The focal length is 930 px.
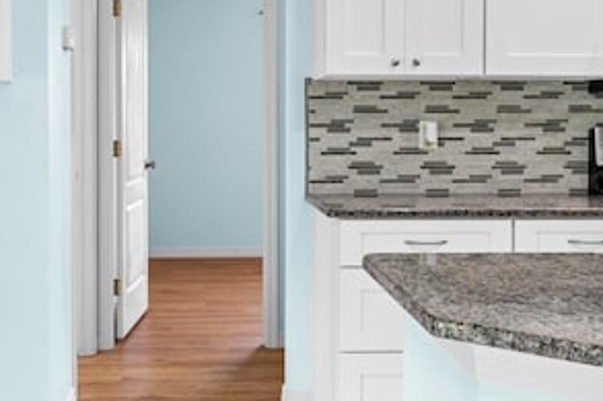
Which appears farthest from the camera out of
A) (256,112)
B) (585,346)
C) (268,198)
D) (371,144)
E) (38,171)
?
(256,112)

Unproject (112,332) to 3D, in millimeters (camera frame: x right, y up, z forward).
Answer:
(-989, -687, 4802)

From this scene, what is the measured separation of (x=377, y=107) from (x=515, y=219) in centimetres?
81

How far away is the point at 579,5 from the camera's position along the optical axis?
352cm

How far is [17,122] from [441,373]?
6.38ft

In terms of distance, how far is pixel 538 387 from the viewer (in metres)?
1.51

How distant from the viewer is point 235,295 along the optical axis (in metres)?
6.41

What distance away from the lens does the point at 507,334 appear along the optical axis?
1.43 m

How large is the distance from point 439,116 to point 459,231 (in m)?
0.74

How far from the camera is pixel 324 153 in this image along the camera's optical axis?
3.78 meters

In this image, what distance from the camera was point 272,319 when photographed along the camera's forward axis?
4.85 m

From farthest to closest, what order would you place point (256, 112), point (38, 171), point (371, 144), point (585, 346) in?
1. point (256, 112)
2. point (371, 144)
3. point (38, 171)
4. point (585, 346)

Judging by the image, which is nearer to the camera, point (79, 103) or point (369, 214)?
point (369, 214)

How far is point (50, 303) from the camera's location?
325cm

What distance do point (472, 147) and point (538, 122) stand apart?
0.29 metres

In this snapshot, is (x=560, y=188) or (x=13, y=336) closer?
(x=13, y=336)

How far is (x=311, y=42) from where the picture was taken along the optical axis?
3684 millimetres

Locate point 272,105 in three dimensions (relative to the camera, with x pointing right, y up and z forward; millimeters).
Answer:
(-144, 467, 4548)

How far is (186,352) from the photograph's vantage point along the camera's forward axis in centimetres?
475

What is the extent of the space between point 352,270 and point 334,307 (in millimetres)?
168

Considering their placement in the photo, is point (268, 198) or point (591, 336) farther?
point (268, 198)

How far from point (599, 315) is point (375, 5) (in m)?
2.10

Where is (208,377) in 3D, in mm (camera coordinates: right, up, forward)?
(-431, -812, 4294)
